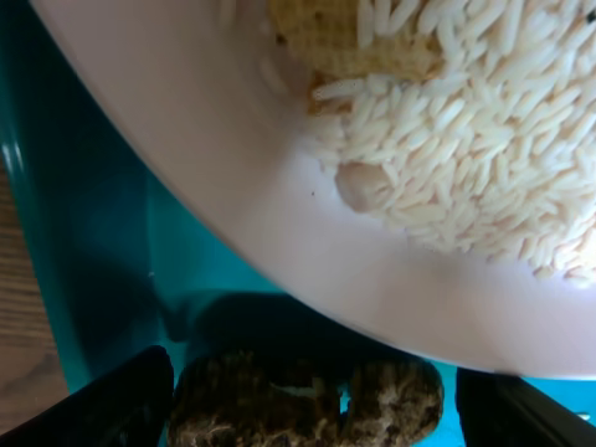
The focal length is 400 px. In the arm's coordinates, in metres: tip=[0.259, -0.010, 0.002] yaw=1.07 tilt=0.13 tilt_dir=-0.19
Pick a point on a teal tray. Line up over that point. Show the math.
Teal tray: pixel (145, 284)
Spot straight below the gripper: (313, 367)
Offset right in the picture ≈ -0.037 m
Offset up in the picture ≈ 0.018 m
Picture right, in the arm's axes = (cos(yaw), sin(yaw)) = (cos(1.07), sin(1.07)) = (0.480, 0.877)
Picture up, in the arm's axes = (-sin(yaw), cos(yaw)) = (-0.877, 0.480)
Move = offset right × picture right + offset up × picture up = -0.037 × (0.480, 0.877) + 0.018 × (-0.877, 0.480) = (-0.034, -0.024) m
Goal = tip + move = (0.259, -0.010) + (-0.034, -0.024) = (0.225, -0.034) m
Distance to move = √((-0.034)² + (-0.024)²) = 0.042 m
Lined up already (within 0.02 m)? 0.042 ≥ 0.02, so no
